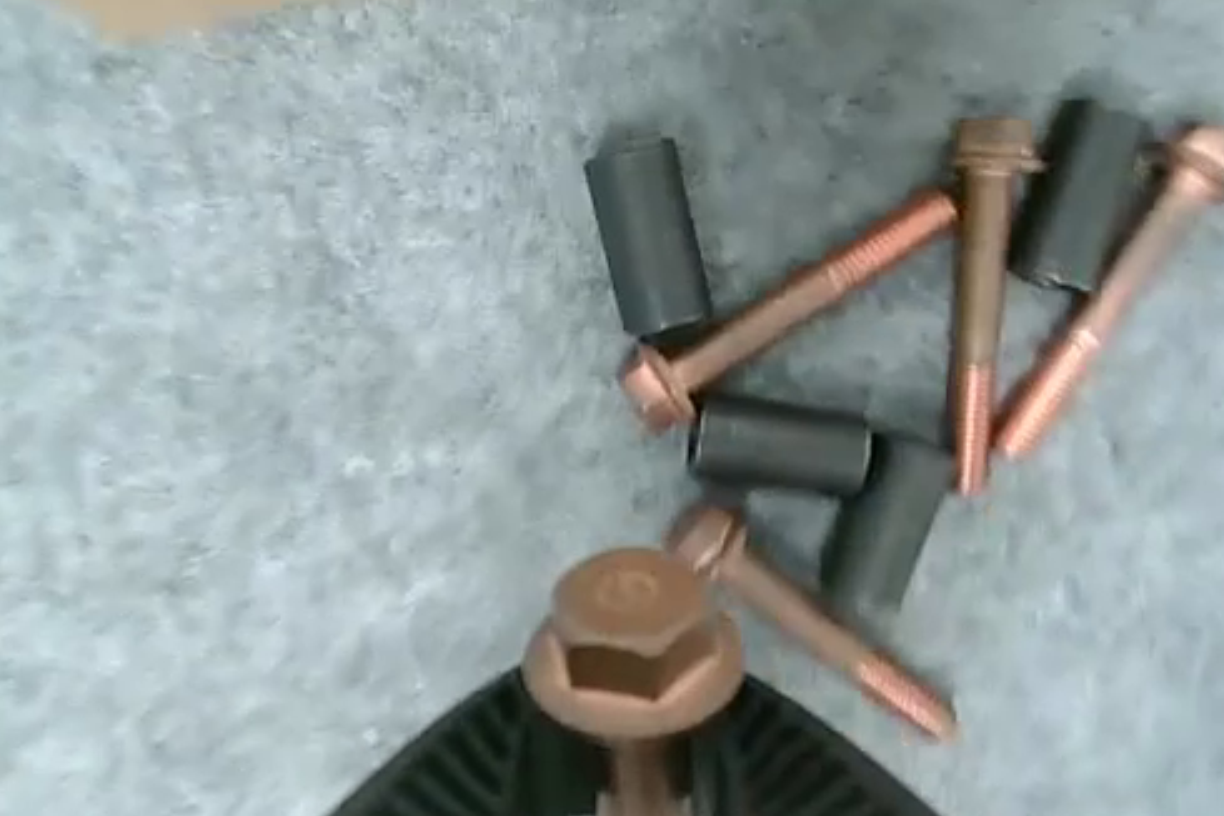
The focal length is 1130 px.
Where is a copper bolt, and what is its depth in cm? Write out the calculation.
Pixel: (659, 384)
Endpoints: (632, 399), (943, 232)
Size in pixels = √((943 − 632)² + (399 − 232)²) = 353 px
Physical size ≈ 7.2 cm
Depth = focal length × physical size ÷ size in pixels = 1130 × 7.2 ÷ 353 = 23.0 cm
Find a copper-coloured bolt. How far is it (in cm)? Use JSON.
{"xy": [709, 534], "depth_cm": 22.4}
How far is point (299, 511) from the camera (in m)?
0.230
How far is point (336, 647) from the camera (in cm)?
23.5
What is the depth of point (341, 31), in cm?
21.5
